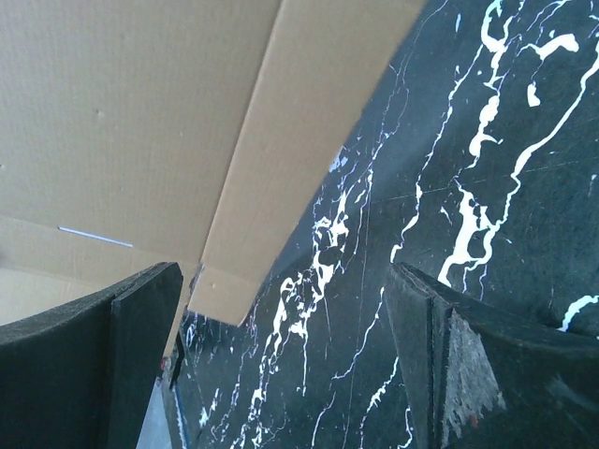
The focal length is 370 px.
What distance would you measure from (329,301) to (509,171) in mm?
141

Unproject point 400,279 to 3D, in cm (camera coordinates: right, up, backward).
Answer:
(3.5, -1.8, -12.8)

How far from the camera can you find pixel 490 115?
172mm

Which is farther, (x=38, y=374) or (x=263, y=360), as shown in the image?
(x=263, y=360)

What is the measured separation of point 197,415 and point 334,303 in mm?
297

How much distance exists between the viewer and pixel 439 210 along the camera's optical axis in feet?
0.62

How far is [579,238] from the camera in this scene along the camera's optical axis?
13.3cm

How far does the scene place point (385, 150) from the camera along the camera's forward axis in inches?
9.11

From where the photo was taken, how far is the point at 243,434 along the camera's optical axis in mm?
332

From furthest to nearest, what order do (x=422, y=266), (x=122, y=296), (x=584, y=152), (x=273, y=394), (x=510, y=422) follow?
(x=273, y=394)
(x=422, y=266)
(x=584, y=152)
(x=122, y=296)
(x=510, y=422)

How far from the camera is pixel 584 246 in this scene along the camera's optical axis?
0.13 meters

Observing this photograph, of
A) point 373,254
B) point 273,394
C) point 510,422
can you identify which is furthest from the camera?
point 273,394

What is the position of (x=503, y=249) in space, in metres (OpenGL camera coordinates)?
(0.087, -0.009, -0.157)

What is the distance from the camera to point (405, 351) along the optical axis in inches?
4.80

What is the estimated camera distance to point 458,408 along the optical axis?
3.40 inches

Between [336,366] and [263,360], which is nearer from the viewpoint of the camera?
[336,366]

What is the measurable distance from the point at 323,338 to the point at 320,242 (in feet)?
0.23

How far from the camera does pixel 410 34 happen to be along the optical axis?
0.23m

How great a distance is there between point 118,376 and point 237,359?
0.952 feet

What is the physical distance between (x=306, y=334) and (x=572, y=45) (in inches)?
8.83

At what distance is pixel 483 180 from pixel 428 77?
77 millimetres

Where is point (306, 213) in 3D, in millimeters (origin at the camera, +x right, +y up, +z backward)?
(5, 12, -300)
